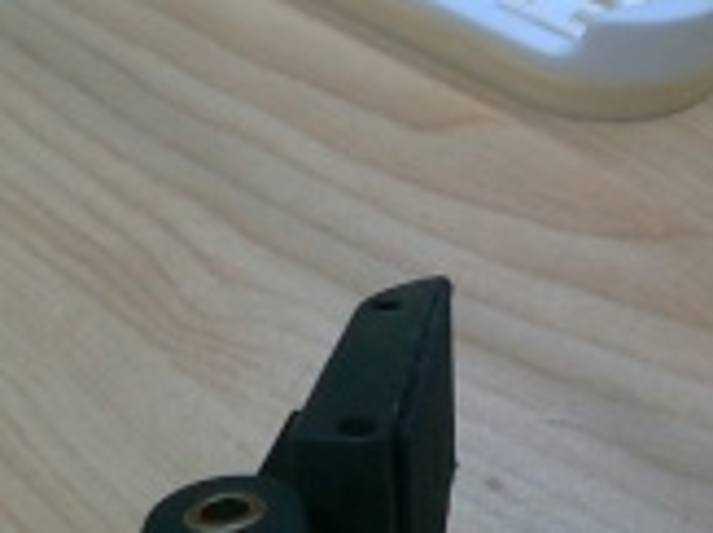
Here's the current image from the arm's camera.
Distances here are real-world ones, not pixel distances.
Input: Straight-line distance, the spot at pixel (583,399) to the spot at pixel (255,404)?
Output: approximately 5.4cm
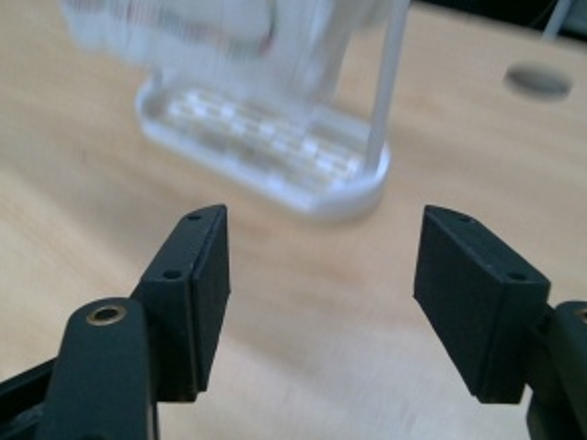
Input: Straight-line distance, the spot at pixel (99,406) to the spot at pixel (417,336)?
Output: approximately 16.0cm
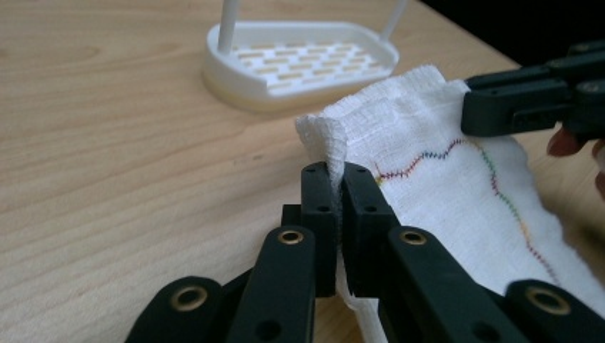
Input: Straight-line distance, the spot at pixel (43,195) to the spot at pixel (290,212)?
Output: approximately 10.4cm
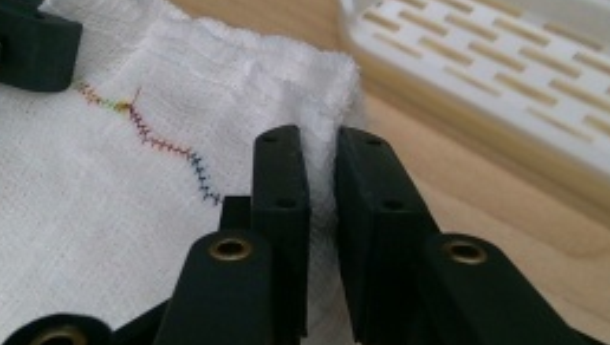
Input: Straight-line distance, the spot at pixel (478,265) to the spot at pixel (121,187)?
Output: approximately 9.0cm
